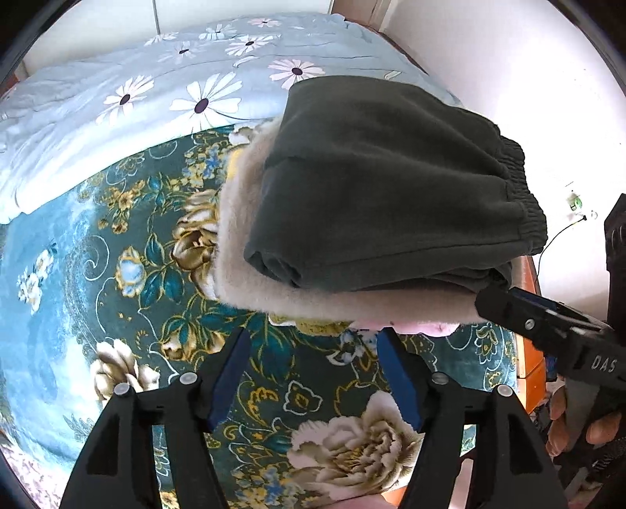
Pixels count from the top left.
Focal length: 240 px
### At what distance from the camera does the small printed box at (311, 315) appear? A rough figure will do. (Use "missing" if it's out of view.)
missing

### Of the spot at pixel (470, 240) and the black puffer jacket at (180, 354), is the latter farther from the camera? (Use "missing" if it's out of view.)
missing

